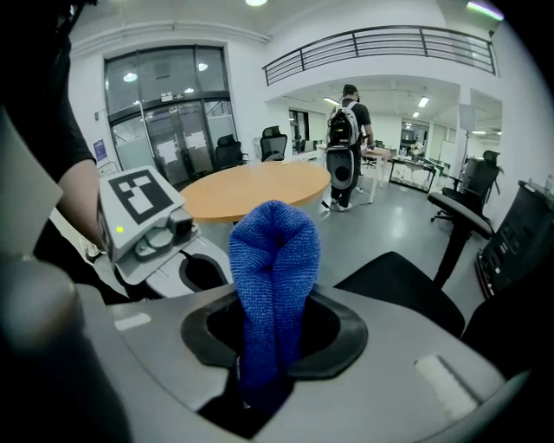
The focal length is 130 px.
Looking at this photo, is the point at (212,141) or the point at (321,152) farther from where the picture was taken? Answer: The point at (212,141).
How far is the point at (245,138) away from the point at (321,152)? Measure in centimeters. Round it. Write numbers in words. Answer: Three hundred twelve centimetres.
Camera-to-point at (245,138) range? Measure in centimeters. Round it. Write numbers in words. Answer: Four hundred five centimetres.
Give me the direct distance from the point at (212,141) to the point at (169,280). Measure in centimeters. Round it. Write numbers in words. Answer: Four hundred seventy-five centimetres.
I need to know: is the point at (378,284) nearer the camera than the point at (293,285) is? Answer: No.
